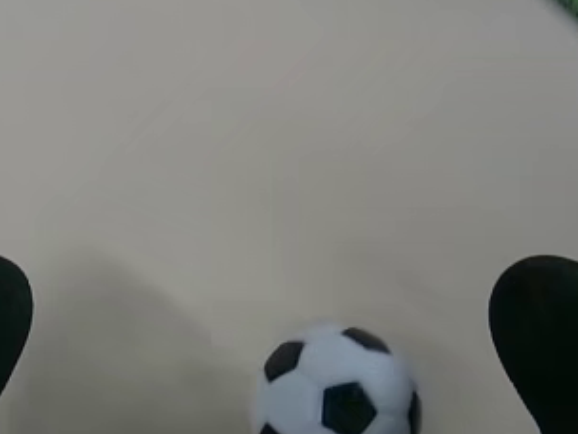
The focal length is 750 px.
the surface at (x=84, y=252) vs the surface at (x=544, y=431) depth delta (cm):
3.4
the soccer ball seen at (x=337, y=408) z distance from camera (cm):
10.0
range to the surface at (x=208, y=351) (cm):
11.4
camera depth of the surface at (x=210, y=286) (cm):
12.3
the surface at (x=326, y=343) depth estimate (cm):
10.6
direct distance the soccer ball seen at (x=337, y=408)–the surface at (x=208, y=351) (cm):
2.4
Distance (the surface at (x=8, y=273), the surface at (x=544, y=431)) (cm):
7.1
